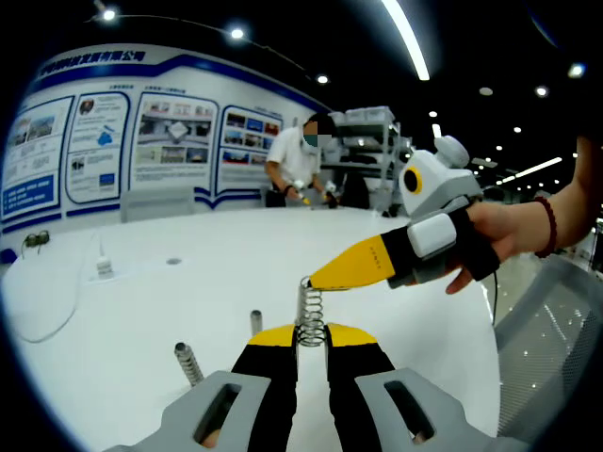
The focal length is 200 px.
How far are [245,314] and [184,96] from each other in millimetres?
2309

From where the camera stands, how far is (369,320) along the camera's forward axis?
0.258 m

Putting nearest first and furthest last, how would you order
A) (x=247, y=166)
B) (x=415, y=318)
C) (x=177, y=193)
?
1. (x=415, y=318)
2. (x=177, y=193)
3. (x=247, y=166)

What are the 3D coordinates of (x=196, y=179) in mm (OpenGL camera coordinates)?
(-1206, 567, -1906)

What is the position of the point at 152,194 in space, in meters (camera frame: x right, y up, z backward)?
(-0.773, 0.183, -0.771)

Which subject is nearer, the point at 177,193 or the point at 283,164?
the point at 177,193

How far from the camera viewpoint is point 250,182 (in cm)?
247.2

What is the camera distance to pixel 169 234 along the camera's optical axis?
1.860 feet

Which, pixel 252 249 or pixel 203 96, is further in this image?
pixel 203 96

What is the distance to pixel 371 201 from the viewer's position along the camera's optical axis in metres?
2.428

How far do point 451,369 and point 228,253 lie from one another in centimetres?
49.7

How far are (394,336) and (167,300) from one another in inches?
13.14

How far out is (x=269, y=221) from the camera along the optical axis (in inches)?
35.82

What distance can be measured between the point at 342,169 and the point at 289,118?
113.7 centimetres

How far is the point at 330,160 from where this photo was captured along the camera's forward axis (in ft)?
8.600

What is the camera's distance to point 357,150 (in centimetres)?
376.1

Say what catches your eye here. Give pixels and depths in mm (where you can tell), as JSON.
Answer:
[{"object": "upright spring", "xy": [310, 312]}, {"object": "loaded pin", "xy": [187, 362], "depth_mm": 110}, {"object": "bare pin", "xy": [254, 324], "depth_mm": 170}]

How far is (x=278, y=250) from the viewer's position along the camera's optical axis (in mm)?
532
